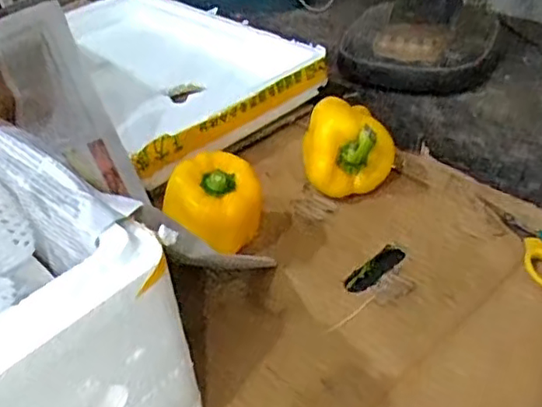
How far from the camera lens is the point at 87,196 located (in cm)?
35.7

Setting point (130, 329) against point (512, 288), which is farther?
point (512, 288)

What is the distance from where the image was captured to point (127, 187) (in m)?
0.599

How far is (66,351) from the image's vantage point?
1.000 ft

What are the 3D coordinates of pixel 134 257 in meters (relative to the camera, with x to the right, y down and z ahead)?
(-0.074, 0.029, 0.337)

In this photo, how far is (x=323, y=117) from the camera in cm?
59.9

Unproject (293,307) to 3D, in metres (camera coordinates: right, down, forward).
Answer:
(0.019, 0.086, 0.515)

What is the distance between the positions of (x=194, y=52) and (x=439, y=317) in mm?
495

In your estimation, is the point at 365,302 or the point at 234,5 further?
the point at 234,5

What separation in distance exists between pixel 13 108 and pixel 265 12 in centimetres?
50.1

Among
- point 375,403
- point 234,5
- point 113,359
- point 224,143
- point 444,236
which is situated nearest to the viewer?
point 113,359

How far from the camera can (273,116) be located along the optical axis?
0.691m

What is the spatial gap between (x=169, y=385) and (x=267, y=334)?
0.124m

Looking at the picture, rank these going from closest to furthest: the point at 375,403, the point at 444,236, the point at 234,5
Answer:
the point at 375,403
the point at 444,236
the point at 234,5

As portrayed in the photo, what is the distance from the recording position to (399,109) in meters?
0.699

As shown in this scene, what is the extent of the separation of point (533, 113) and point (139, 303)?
1.689 ft

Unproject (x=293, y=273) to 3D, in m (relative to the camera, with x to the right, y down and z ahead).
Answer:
(0.020, 0.062, 0.545)

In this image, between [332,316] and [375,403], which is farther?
[332,316]

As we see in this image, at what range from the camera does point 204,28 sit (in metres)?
0.819

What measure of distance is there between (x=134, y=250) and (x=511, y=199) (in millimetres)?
378

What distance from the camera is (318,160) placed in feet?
1.938

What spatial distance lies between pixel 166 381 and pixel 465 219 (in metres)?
0.318

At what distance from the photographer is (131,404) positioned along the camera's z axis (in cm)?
36.3
